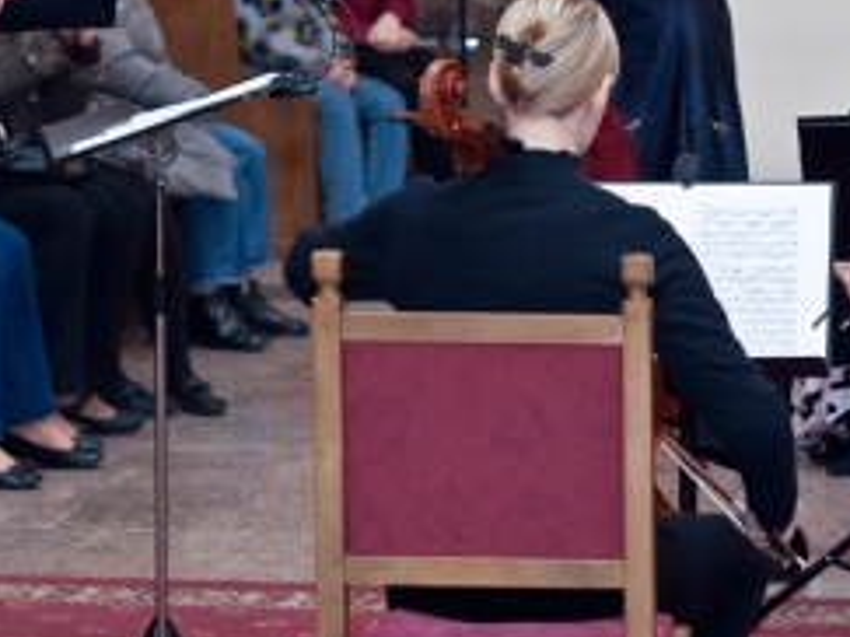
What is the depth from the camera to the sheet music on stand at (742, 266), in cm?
723.3
